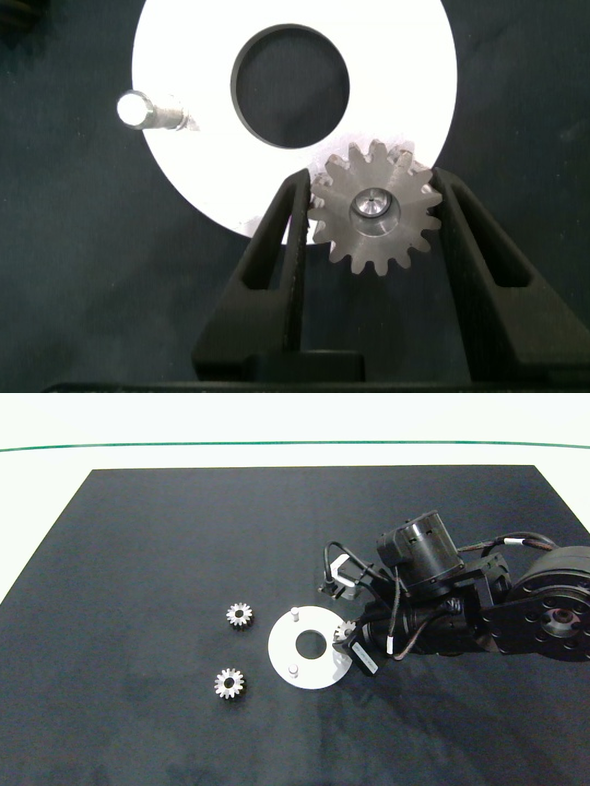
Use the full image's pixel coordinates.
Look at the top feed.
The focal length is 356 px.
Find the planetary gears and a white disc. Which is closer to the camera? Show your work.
Planetary gears: at (374, 210), depth ≈ 11.4 cm
White disc: at (202, 153), depth ≈ 15.9 cm
Compare the depths: 11.4 < 15.9
Closer to the camera: planetary gears
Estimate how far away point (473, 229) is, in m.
0.097
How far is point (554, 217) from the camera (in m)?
0.160
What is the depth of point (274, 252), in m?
0.094
